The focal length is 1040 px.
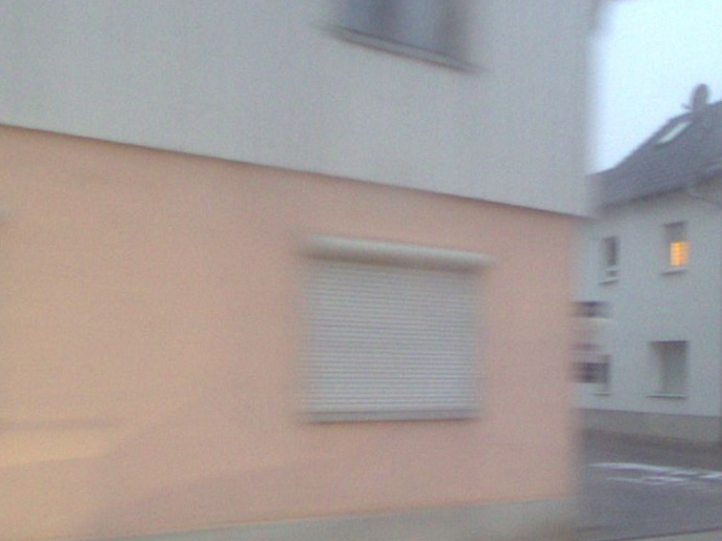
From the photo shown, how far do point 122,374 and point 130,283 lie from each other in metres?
0.57

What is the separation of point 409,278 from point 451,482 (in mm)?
1622

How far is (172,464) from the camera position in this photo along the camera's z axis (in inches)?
275

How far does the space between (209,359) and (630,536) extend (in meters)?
4.39

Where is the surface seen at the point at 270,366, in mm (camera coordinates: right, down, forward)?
(-631, 657, 7463)

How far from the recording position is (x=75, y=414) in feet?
21.9

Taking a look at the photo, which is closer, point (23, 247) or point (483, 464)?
point (23, 247)

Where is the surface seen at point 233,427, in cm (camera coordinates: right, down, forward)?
(-88, 105, 729)

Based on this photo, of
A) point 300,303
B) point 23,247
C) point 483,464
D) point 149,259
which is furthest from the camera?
point 483,464

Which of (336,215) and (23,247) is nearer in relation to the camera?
(23,247)

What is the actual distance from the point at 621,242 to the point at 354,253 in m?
22.3

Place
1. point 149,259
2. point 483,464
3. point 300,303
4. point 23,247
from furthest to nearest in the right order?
point 483,464 → point 300,303 → point 149,259 → point 23,247

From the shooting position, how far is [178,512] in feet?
22.9

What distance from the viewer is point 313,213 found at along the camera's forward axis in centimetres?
775

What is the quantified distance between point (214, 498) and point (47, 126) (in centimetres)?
254

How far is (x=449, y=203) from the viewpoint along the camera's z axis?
8467mm

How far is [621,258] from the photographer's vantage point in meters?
28.9

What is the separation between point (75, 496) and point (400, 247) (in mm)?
2939

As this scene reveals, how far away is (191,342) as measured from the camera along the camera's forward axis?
7.15 meters

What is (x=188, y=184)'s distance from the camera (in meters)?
7.19

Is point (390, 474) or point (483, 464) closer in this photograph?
point (390, 474)

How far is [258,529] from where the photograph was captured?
725 cm

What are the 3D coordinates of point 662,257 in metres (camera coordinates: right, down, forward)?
(7.93, -0.32, 27.03)
